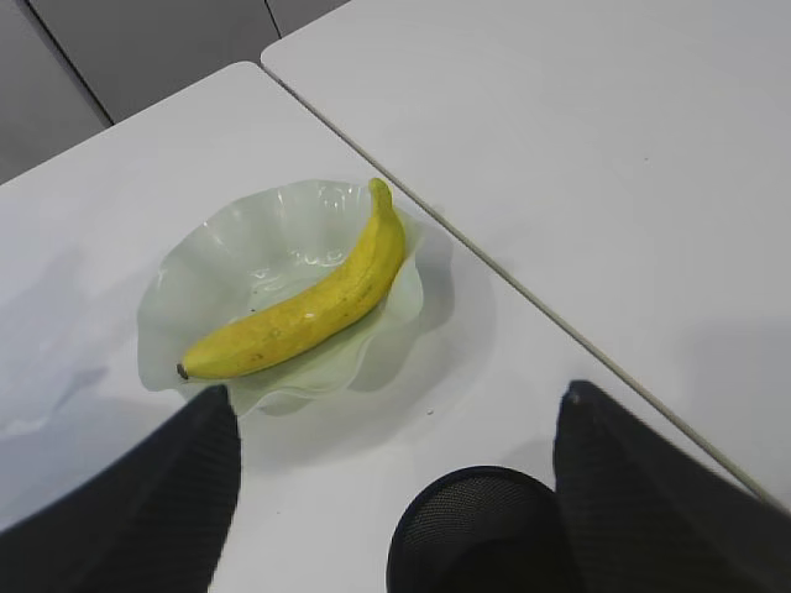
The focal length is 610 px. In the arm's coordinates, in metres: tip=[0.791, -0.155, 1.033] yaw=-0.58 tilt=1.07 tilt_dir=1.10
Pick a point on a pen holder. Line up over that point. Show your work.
Pen holder: pixel (476, 531)
Where the gripper would land: below the picture
Offset right in the picture ≈ 0.002 m
Offset up in the picture ≈ 0.029 m
Picture right, in the arm's axes = (cos(yaw), sin(yaw)) = (cos(-0.58), sin(-0.58)) = (0.836, -0.548)
Picture up, in the arm's axes = (-sin(yaw), cos(yaw)) = (0.548, 0.836)
Move = offset right * picture right + offset up * picture up = 0.002 * (0.836, -0.548) + 0.029 * (0.548, 0.836) = (0.018, 0.023) m
Target = tip + move = (0.791, -0.155) + (0.018, 0.023) = (0.809, -0.132) m
Length of the move = sqrt(0.018^2 + 0.023^2) = 0.029 m
Lined up before the move (within 0.02 m)? 0.029 >= 0.02, so no
